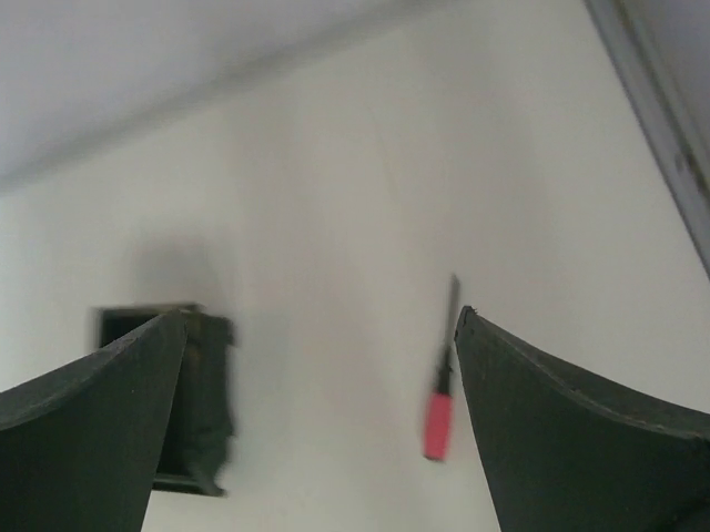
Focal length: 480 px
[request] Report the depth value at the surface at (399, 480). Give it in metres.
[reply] 0.442 metres.
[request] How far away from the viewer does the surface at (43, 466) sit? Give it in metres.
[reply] 0.071 metres.
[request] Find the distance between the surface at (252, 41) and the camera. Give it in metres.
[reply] 0.519 metres.
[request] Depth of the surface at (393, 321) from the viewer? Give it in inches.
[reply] 18.7 inches.
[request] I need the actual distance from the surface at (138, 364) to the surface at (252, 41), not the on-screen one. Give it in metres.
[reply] 0.497 metres.
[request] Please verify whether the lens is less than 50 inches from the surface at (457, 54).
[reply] Yes.
